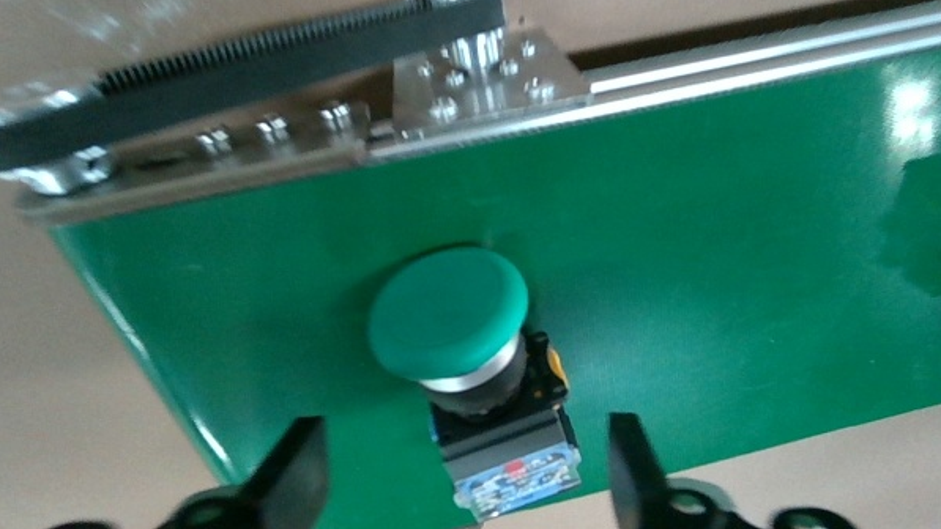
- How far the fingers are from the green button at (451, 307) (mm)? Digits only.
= 37
